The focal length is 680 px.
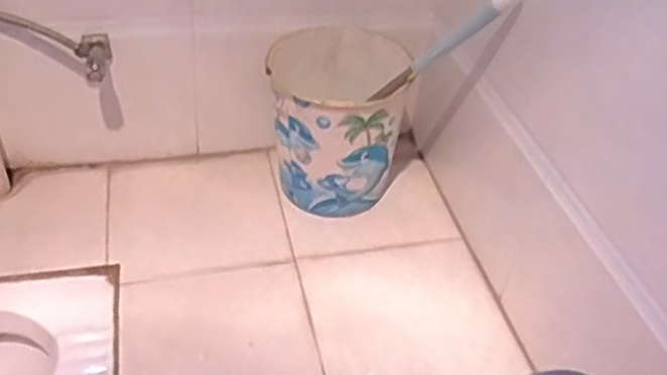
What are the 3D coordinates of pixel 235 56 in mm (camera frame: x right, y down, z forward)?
(-184, -244, 1271)

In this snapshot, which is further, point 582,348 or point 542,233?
point 542,233

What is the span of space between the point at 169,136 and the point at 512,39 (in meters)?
0.679

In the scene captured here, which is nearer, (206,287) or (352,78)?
(206,287)

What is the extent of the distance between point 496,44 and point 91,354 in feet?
2.582

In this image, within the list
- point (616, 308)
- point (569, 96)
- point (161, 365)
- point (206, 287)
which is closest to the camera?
point (616, 308)

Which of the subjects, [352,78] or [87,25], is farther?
[352,78]

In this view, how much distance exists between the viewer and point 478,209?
1193 mm

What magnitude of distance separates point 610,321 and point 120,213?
33.05 inches

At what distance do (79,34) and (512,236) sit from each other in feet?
2.584

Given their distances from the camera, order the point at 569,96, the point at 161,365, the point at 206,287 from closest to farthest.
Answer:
the point at 569,96 < the point at 161,365 < the point at 206,287

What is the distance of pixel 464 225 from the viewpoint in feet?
4.056

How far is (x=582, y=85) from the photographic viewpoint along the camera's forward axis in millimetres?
870

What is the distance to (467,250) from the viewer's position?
1216 mm

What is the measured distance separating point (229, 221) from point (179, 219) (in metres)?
0.089

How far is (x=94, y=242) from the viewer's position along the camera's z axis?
46.43 inches

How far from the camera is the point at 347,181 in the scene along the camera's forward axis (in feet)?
3.910

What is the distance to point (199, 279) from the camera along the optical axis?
1126 mm

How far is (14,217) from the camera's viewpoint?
47.53 inches

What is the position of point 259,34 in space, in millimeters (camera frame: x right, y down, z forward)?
(-136, -281, 1251)

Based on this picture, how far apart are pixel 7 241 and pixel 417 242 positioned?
28.33 inches

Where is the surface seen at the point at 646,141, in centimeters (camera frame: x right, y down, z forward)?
(34.7, -5.1, 75.2)

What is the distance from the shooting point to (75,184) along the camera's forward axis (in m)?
1.291
